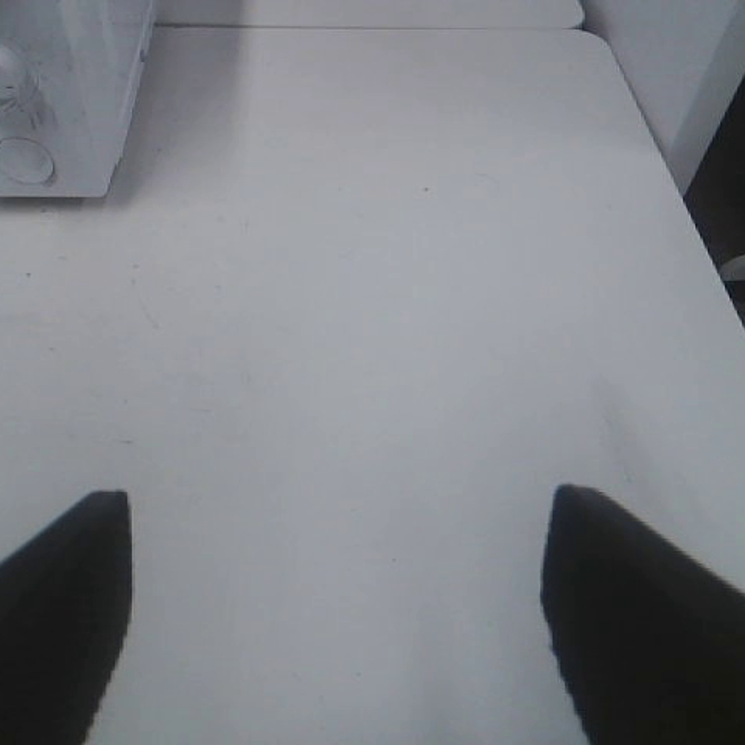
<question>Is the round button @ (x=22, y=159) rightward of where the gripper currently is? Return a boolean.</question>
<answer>false</answer>
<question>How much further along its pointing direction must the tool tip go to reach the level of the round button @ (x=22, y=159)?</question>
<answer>about 40.1 cm</answer>
